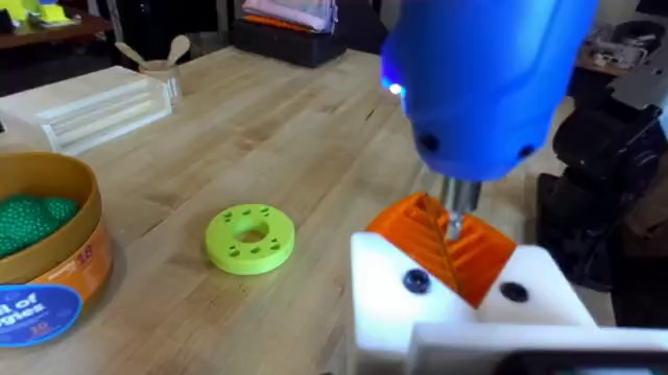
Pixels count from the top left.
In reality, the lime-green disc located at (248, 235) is 8.9 cm wide.
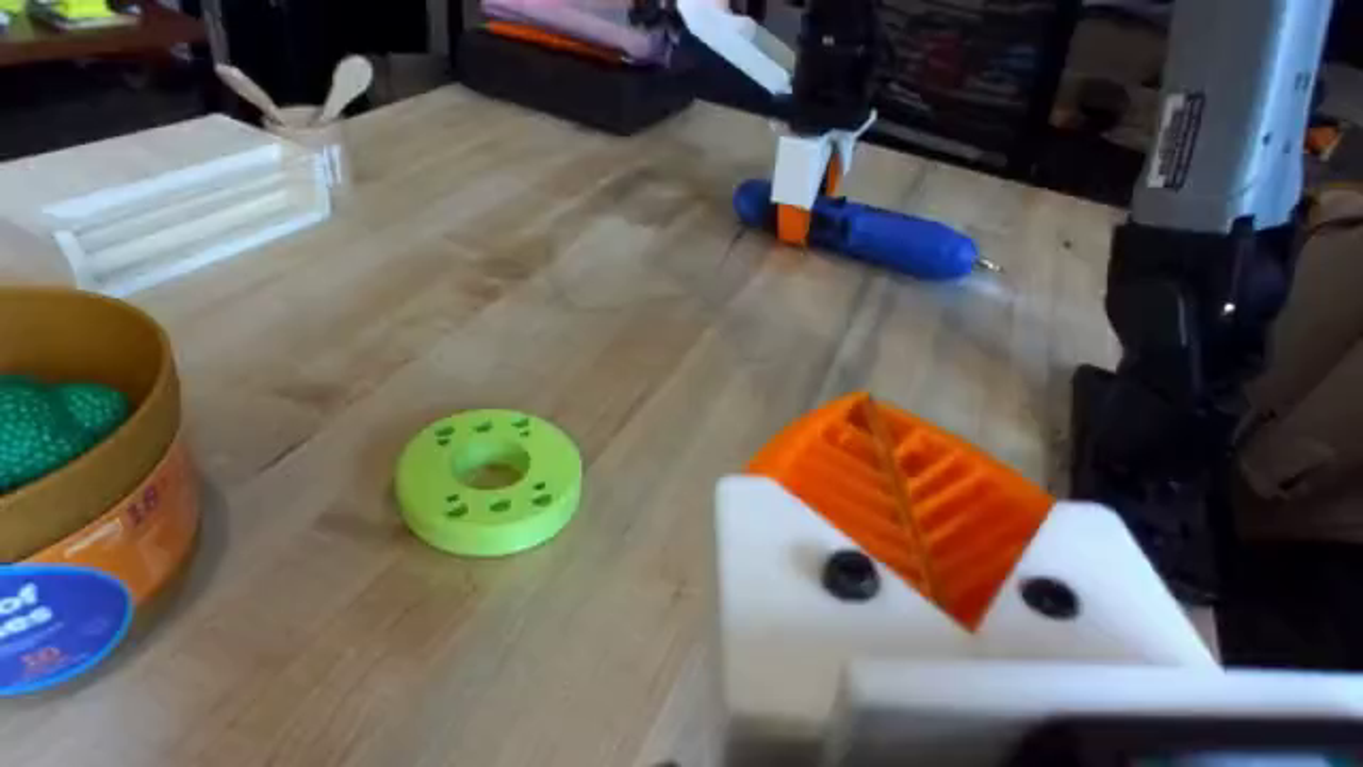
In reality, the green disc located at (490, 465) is 8.8 cm wide.
